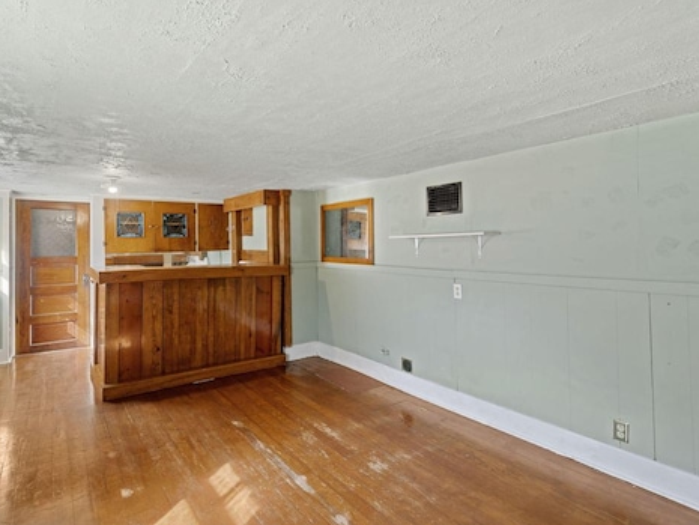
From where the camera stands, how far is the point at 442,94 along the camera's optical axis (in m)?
1.88

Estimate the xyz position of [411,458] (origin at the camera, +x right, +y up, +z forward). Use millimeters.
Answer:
(388, -1267, 2864)

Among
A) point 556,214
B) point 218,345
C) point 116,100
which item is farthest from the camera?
point 218,345

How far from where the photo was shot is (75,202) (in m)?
5.26

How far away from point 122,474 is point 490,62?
9.66ft

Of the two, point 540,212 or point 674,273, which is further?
point 540,212

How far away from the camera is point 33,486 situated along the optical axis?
238cm

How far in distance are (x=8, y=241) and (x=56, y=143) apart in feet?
9.86

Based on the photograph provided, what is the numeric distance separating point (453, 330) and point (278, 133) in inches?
86.1

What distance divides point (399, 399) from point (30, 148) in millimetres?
3478

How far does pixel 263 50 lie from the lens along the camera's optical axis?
1.38 m

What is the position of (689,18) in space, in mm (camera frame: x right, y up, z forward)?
(997, 723, 1298)

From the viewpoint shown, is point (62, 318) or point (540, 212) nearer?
point (540, 212)

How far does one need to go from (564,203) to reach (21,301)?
594cm

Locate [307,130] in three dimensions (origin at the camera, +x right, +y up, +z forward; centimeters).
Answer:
(-25, 77, 242)

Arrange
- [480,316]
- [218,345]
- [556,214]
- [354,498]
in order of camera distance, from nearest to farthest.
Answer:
[354,498]
[556,214]
[480,316]
[218,345]

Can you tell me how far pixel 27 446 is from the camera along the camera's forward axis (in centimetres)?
284

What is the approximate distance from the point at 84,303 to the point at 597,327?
5695 millimetres

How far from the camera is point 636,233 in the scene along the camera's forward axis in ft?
8.36

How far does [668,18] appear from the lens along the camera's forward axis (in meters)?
1.29

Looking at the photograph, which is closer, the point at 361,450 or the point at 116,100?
the point at 116,100

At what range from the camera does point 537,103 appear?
2043 millimetres

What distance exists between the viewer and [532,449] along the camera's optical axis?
9.94ft
